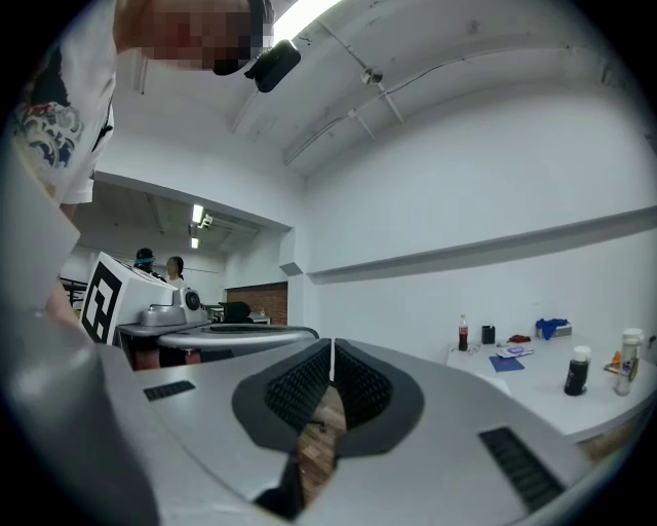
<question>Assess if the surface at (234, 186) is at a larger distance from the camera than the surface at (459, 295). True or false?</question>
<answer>true</answer>
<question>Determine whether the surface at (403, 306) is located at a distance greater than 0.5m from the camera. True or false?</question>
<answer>true</answer>
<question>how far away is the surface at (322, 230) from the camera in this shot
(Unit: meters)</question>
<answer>2.06m</answer>
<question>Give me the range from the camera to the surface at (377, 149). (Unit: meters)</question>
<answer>1.67m</answer>
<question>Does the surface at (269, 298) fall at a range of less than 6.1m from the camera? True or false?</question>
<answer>true</answer>
